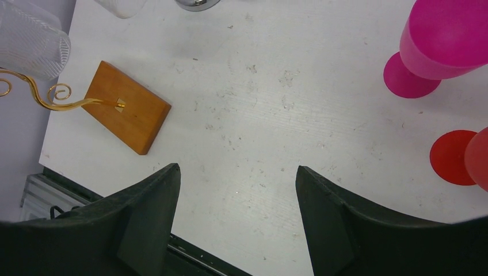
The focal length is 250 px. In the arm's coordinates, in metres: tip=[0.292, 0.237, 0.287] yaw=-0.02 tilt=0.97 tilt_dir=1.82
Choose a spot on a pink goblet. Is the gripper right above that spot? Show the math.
Pink goblet: pixel (442, 52)
Spot straight below the gripper: (302, 156)
Error right in the picture ≈ 0.145 m
Error up in the picture ≈ 0.096 m
Picture right, in the arm's axes = (cos(yaw), sin(yaw)) = (cos(-0.02), sin(-0.02)) = (1.000, -0.020)
Picture up, in the arm's axes = (-sin(yaw), cos(yaw)) = (0.020, 1.000)
Move = error right * picture right + error up * picture up = 0.145 * (1.000, -0.020) + 0.096 * (0.020, 1.000) = (0.147, 0.093) m
New position = tip + move = (0.292, 0.237) + (0.147, 0.093) = (0.439, 0.330) m
Length of the move = sqrt(0.147^2 + 0.093^2) = 0.174 m
Lined up (within 0.02 m)? 0.174 >= 0.02, so no
